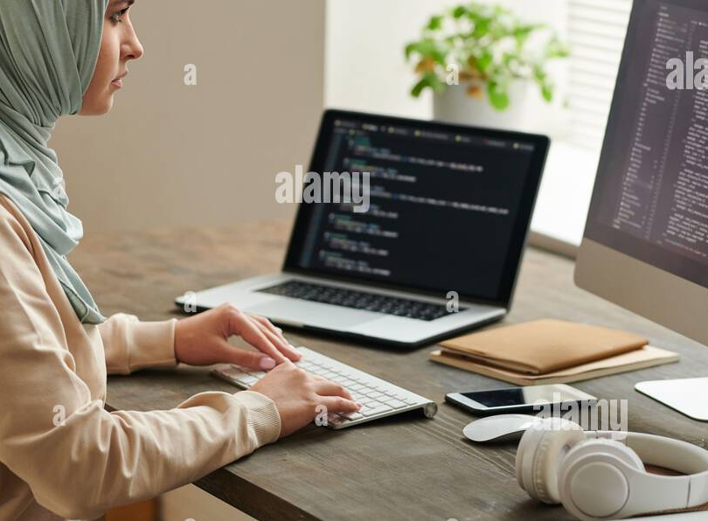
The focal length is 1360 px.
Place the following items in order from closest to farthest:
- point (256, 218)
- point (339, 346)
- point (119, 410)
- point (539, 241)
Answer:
1. point (119, 410)
2. point (339, 346)
3. point (539, 241)
4. point (256, 218)

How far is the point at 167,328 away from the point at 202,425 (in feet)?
1.11

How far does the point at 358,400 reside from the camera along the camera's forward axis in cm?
152

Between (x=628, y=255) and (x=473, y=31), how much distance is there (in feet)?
3.21

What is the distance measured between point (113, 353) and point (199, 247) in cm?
64

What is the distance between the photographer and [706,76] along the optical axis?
1.62m

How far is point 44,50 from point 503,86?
1.37 m

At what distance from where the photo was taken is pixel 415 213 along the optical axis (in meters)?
1.96

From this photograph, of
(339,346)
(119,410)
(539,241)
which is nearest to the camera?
(119,410)

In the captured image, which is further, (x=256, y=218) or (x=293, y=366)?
(x=256, y=218)

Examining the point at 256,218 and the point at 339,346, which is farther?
the point at 256,218

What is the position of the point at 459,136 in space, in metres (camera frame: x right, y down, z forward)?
(0.15, -0.18, 1.95)

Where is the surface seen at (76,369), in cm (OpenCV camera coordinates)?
(-28, 11, 137)

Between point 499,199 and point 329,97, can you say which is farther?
point 329,97

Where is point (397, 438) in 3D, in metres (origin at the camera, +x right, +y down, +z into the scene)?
(0.05, 0.19, 1.45)

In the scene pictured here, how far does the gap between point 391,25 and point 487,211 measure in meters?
0.86

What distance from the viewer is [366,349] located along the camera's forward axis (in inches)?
69.7

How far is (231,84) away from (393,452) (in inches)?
59.3

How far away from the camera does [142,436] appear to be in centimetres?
128

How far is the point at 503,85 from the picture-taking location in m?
2.58

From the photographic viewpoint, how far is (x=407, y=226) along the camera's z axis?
6.43ft

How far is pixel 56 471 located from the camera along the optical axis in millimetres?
1213

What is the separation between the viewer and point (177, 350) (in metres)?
1.66
